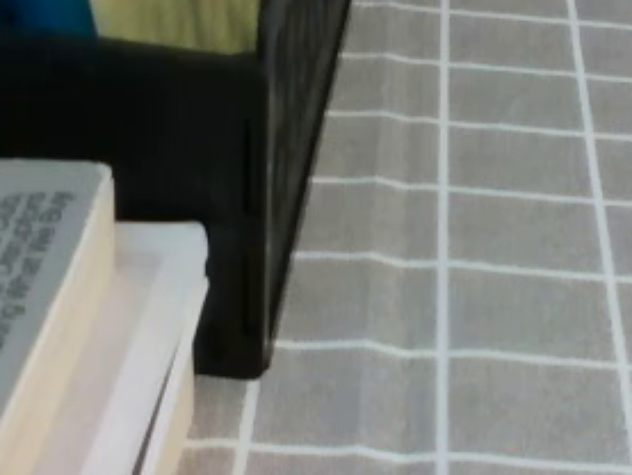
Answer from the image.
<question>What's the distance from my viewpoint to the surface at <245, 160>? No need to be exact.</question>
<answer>about 32 centimeters</answer>
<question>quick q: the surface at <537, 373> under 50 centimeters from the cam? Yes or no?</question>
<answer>yes</answer>
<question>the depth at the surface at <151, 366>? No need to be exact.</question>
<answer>about 30 centimeters</answer>
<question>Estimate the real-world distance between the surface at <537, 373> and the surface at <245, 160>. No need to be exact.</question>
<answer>about 11 centimeters</answer>
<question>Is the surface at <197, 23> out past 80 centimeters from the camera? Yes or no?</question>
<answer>no</answer>
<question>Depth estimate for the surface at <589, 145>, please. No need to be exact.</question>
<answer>about 47 centimeters</answer>
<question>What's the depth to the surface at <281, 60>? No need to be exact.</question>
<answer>about 34 centimeters</answer>
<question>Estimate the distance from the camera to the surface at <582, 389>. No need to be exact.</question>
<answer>about 37 centimeters</answer>
